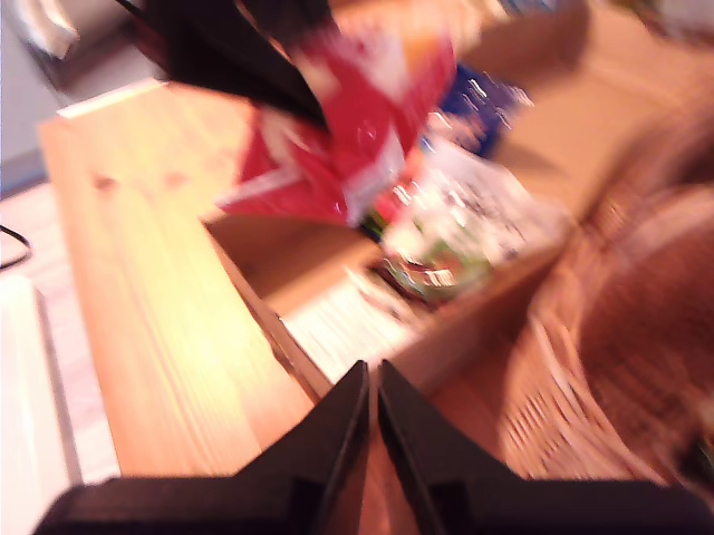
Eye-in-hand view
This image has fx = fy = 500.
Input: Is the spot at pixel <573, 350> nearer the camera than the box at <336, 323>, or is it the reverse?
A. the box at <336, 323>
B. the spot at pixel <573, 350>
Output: B
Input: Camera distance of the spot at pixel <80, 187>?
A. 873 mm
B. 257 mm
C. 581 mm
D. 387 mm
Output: C
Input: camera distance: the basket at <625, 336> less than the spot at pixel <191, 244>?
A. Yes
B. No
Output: A
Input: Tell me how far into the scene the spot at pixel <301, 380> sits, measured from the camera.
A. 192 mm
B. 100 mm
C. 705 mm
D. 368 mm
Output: D
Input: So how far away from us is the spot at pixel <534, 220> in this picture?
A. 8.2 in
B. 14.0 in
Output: B
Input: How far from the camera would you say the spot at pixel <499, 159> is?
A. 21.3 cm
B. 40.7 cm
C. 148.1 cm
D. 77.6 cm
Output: B
